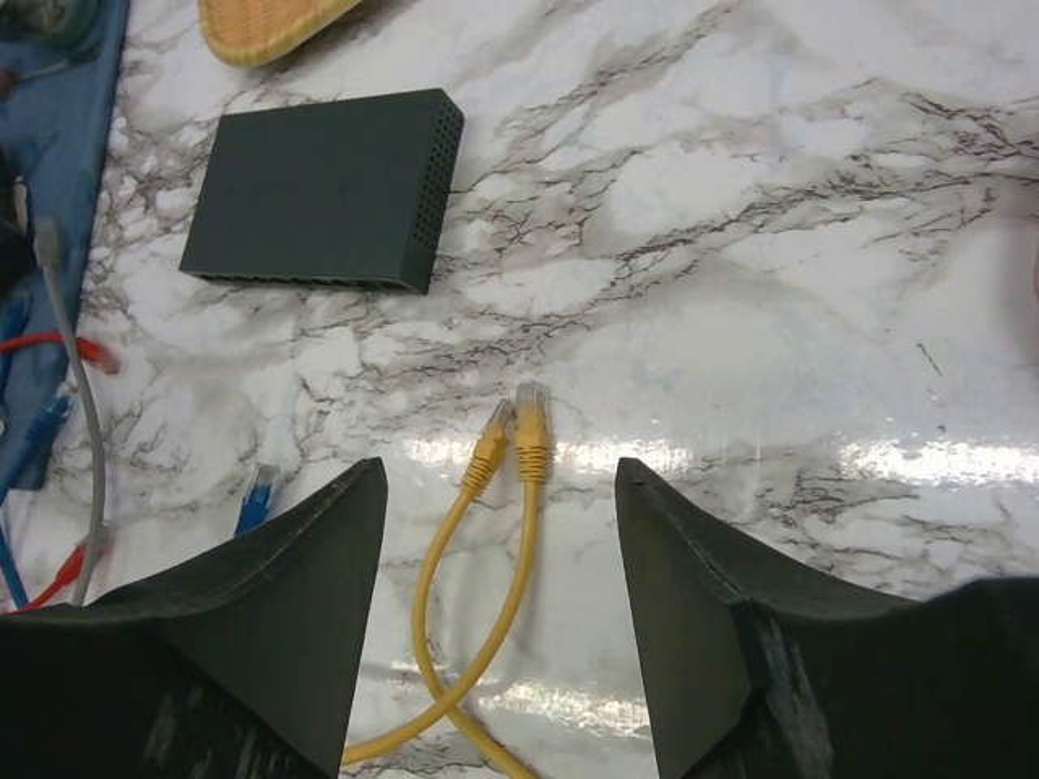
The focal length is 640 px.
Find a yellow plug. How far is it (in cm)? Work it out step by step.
Position in the image: (489, 453)
Opposite edges: (470, 492), (512, 406)
Size in the image = sqrt((512 - 470)^2 + (492 - 406)^2) = 96 px
Real size: about 4.1 cm
Depth = focal length * real size / size in the image = 640 * 4.1 / 96 = 27.3 cm
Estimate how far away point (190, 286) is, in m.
0.40
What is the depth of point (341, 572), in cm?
11.3
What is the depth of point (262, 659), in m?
0.08
